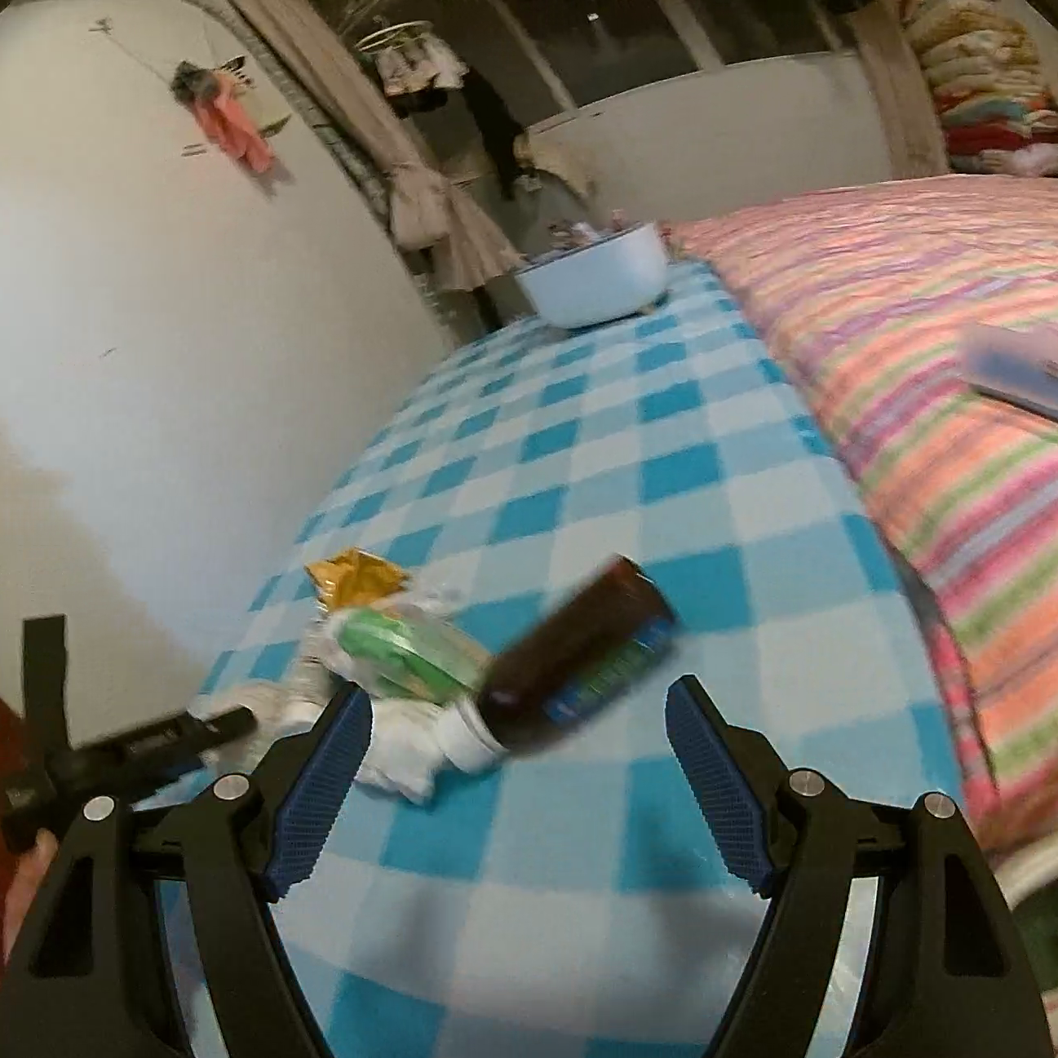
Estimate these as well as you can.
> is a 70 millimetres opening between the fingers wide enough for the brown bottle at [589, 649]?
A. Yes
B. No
A.
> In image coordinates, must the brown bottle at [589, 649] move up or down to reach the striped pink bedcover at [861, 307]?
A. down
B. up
B.
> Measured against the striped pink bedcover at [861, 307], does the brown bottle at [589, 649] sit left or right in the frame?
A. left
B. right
A.
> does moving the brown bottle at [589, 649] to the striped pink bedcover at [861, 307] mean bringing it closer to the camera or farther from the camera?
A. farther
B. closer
A.
